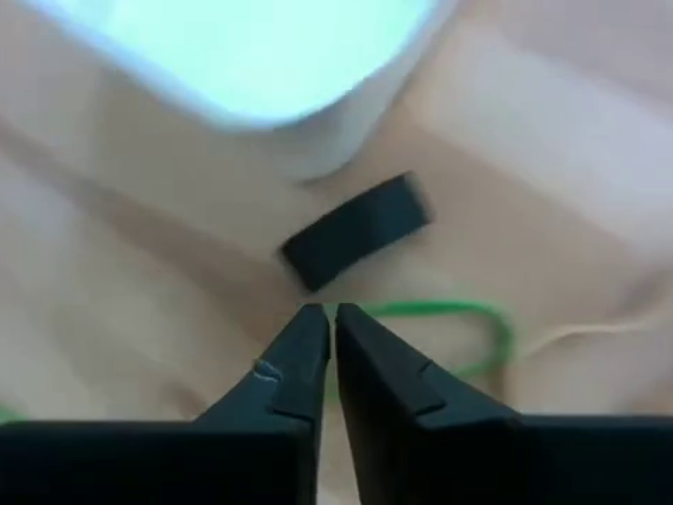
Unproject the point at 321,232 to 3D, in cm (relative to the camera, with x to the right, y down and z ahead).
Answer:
(-0.5, -0.7, 15.7)

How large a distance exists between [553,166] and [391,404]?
13.6 centimetres

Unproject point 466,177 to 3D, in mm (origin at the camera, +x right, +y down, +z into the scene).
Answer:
(47, -28, 173)

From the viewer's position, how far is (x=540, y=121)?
17.4 centimetres

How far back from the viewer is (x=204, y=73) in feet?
0.33

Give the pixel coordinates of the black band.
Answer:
(355, 232)

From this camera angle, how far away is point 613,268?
6.56 inches

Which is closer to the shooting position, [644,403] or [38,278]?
[644,403]

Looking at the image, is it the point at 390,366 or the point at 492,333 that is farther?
the point at 492,333

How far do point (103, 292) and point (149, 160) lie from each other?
0.06 meters

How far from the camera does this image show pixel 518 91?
17.6 centimetres

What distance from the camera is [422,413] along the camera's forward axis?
6.2 centimetres

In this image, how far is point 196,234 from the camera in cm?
17.7

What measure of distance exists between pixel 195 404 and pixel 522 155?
6.02 inches

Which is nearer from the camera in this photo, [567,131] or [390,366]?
[390,366]

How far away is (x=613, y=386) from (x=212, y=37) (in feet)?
0.53

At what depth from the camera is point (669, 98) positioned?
0.17 metres

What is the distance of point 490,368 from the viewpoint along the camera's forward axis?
165 mm
